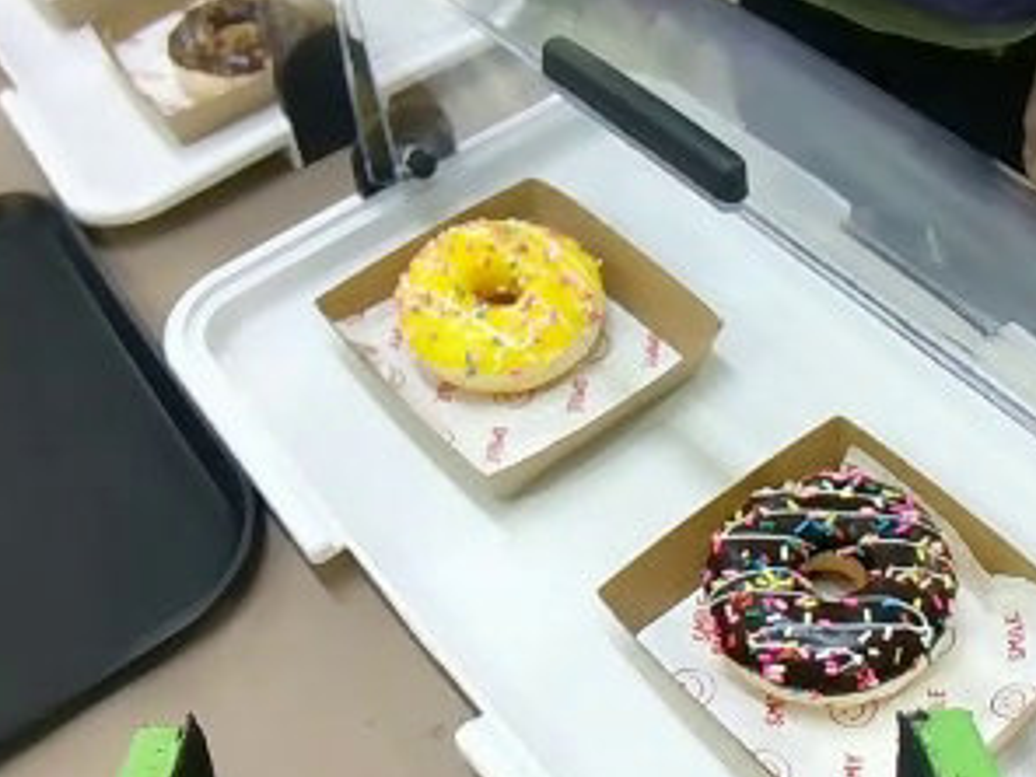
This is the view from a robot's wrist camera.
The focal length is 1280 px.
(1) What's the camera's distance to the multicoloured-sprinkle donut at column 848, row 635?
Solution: 0.451m.
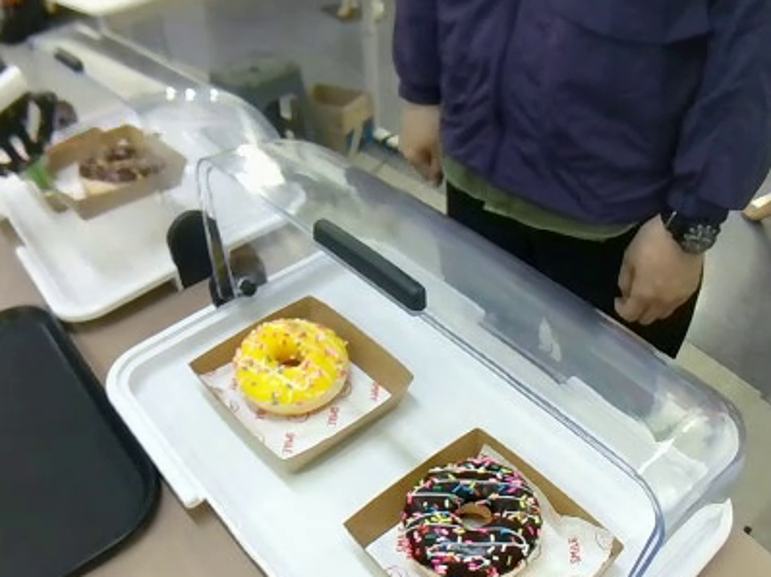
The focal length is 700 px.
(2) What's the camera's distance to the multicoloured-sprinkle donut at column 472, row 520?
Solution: 0.467m.
